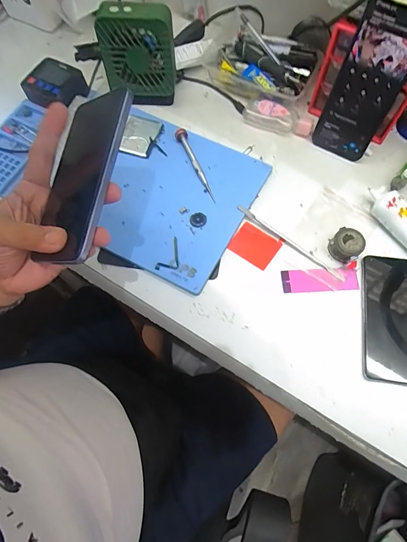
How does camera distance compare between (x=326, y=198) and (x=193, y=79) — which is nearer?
(x=326, y=198)

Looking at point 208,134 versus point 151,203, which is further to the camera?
point 208,134

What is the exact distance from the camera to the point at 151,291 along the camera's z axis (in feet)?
1.289

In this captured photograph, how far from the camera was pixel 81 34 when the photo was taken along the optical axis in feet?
1.906

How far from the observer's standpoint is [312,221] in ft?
1.410

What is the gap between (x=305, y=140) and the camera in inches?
19.02

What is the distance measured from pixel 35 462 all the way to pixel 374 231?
46.6cm

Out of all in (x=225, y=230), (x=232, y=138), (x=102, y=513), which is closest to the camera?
(x=102, y=513)

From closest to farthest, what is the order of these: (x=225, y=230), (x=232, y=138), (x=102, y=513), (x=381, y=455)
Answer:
(x=102, y=513) → (x=381, y=455) → (x=225, y=230) → (x=232, y=138)

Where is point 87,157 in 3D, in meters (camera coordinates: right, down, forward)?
(-0.118, -0.114, 0.338)

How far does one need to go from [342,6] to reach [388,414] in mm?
462

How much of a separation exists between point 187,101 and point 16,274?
14.72 inches

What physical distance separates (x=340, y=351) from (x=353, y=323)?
0.039 metres

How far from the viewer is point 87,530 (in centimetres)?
25.1

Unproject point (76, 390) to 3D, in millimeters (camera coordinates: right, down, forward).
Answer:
(-157, 149, 380)

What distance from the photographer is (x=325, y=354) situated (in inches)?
14.12

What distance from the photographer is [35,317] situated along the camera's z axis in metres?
0.613

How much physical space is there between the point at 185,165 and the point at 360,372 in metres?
0.352

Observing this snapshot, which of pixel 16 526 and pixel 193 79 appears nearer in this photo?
pixel 16 526

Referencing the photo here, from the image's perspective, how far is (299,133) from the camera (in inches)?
19.02

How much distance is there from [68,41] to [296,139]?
422mm

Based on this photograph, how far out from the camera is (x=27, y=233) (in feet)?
0.895

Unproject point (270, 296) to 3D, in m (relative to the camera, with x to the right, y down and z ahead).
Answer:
(0.084, 0.034, 0.389)
